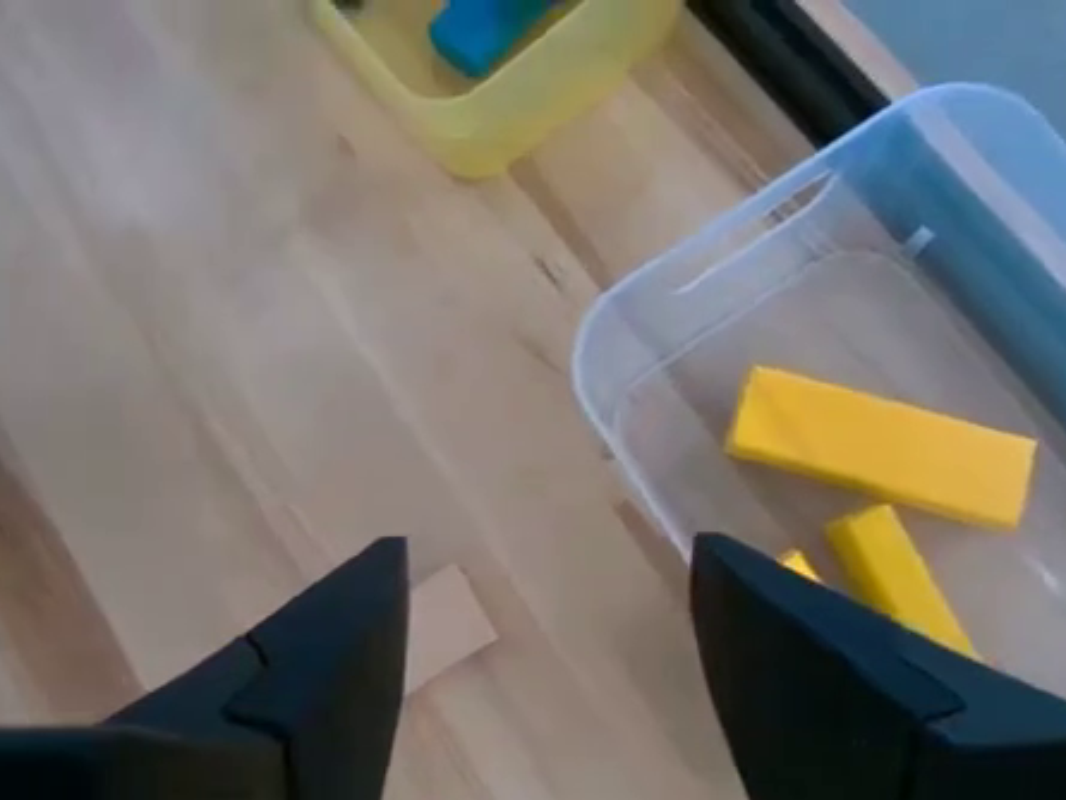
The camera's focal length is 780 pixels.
To reach the yellow bin at <477, 120>, which way would the yellow block at <935, 463> need to slide across the image, right or left?

Left.

Quick one: in the image, is the yellow block at <935, 463> down or up from the yellow bin at <477, 120>?

Down.

Compared with the yellow block at <935, 463>, which side is the blue block at <461, 37> on in the image, left or right?

Left.

If the robot picked up the yellow block at <935, 463> and carried it over to the blue block at <461, 37>, would it move up or down in the image?

Up.

is the yellow block at <935, 463> more than 7.2 centimeters across

No.

